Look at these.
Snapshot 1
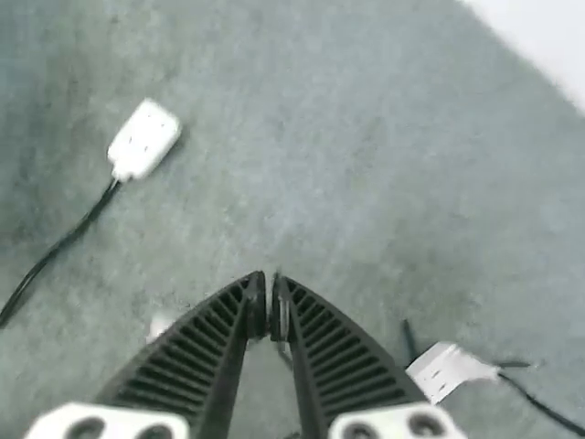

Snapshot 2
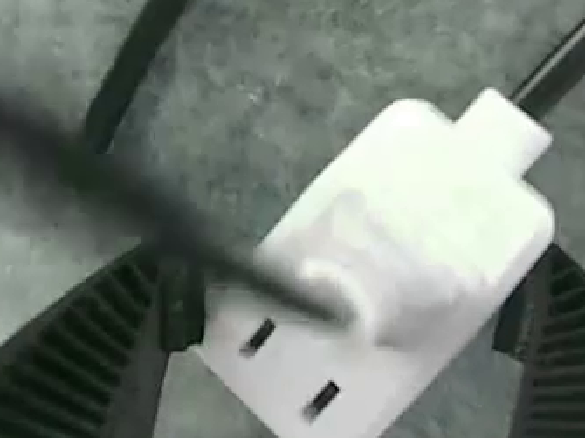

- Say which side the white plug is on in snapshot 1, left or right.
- Left
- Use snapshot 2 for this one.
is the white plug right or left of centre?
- Right
